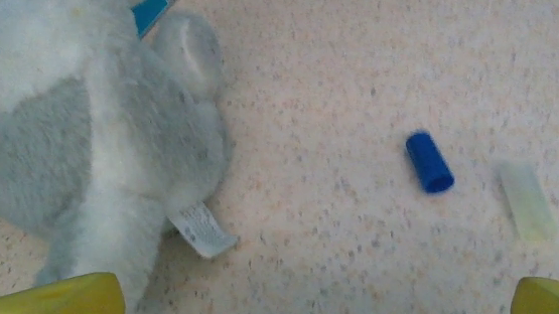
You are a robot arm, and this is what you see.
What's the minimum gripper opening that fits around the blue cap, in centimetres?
About 1.4 centimeters
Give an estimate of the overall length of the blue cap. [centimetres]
About 3.5 centimeters
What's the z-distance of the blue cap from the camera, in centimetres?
About 19.1 centimeters
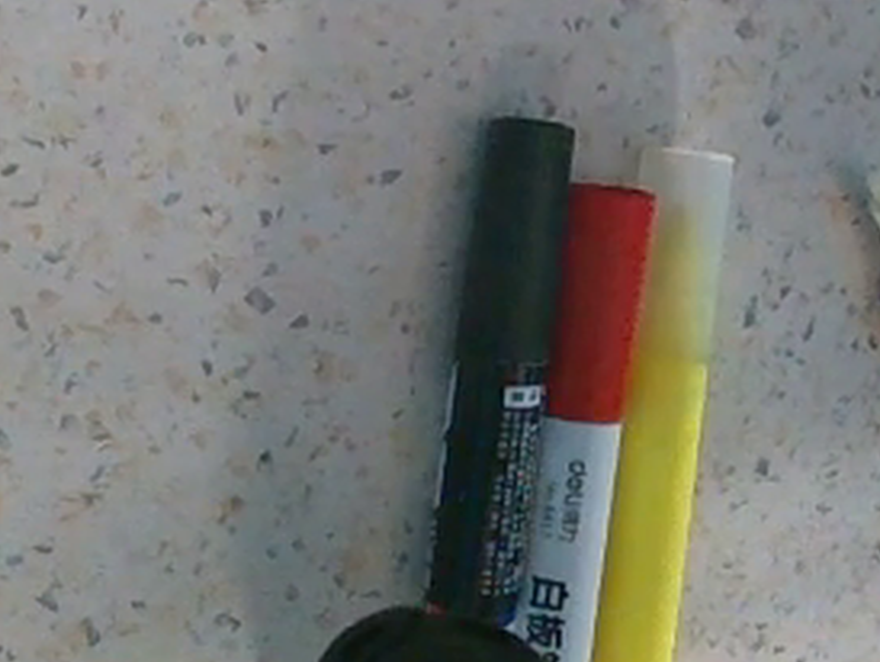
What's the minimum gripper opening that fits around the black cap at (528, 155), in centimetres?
About 1.4 centimeters
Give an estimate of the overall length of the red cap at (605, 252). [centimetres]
About 3.8 centimeters
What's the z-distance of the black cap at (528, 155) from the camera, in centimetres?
About 19.2 centimeters
